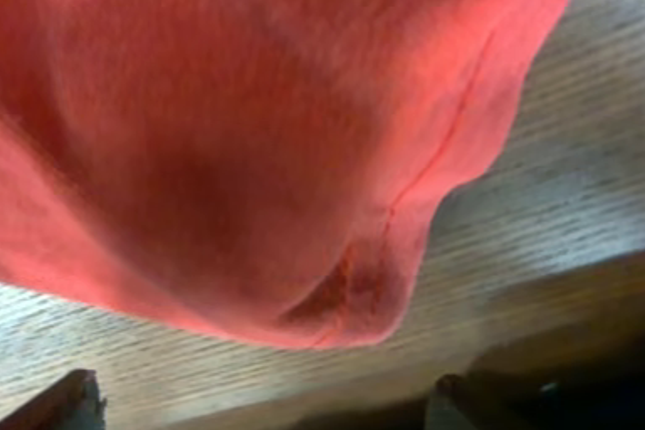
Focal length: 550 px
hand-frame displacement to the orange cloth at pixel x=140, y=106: left by 0.8 inches / up by 1.9 inches / forward by 0.4 inches
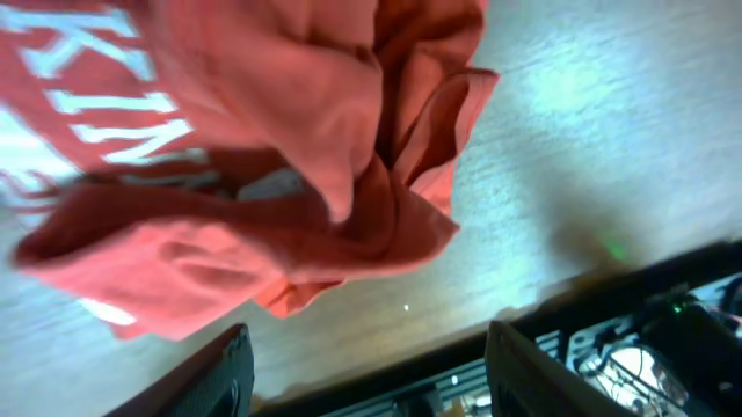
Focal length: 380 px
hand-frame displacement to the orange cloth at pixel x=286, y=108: left by 1.1 inches / up by 1.8 inches / forward by 2.3 inches
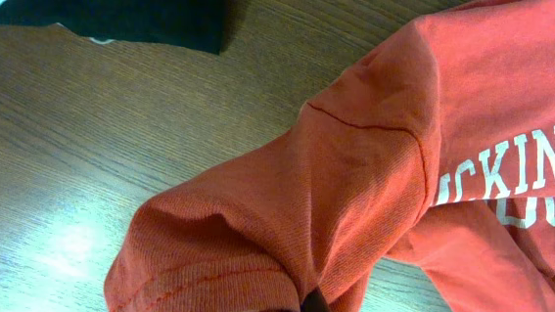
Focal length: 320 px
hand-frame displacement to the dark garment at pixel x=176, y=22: left by 3.1 inches / up by 2.8 inches / forward by 6.5 inches
